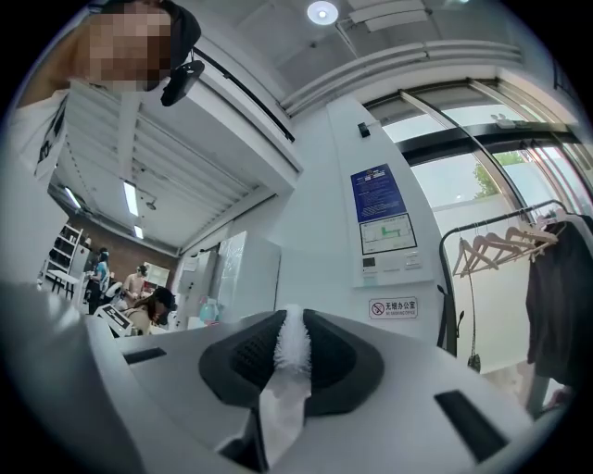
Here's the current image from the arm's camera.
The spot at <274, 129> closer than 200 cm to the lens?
Yes

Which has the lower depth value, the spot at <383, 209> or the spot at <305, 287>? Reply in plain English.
Of the spot at <383, 209> and the spot at <305, 287>, the one in front from the camera's view is the spot at <383, 209>.

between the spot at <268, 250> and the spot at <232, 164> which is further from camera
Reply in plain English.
Measured from the camera, the farther of the spot at <268, 250> and the spot at <232, 164> is the spot at <232, 164>.

